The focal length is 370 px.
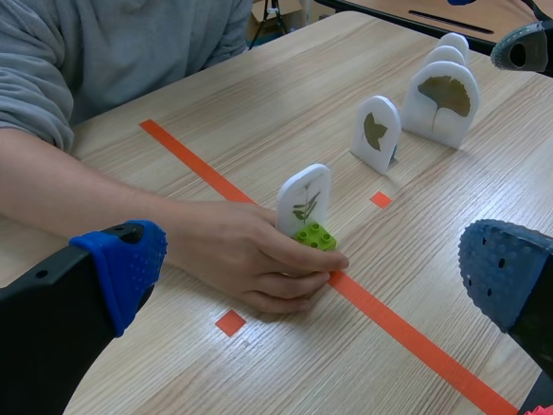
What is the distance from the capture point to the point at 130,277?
9.6 centimetres

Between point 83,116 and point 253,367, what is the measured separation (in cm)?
47.6

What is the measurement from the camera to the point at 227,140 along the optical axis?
19.85 inches

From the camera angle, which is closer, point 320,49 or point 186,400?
point 186,400

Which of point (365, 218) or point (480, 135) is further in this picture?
point (480, 135)

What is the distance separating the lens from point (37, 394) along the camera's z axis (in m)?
0.069

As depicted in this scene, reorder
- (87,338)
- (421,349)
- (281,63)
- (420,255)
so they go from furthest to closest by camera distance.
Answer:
(281,63) > (420,255) > (421,349) > (87,338)

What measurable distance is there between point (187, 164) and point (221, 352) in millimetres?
251

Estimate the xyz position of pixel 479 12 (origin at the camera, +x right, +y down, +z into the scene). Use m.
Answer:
(0.430, -0.413, 0.789)

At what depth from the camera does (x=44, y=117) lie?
0.400 m

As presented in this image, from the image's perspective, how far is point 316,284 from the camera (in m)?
0.330

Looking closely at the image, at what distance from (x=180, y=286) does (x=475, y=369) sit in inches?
10.43

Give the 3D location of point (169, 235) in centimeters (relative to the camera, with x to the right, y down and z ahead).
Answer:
(-9.3, 2.4, 32.2)

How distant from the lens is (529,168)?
45.2 cm

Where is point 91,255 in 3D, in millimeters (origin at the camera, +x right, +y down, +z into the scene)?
(-42, 11, 84)

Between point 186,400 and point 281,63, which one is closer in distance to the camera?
point 186,400

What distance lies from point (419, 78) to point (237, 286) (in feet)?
1.114

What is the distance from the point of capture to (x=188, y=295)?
0.345 meters

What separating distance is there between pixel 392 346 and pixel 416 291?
2.41 inches

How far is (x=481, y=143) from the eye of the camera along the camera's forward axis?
48.7cm

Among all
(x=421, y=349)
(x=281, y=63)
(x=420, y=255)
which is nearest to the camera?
(x=421, y=349)

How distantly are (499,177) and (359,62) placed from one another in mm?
322

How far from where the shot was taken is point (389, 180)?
0.444 metres
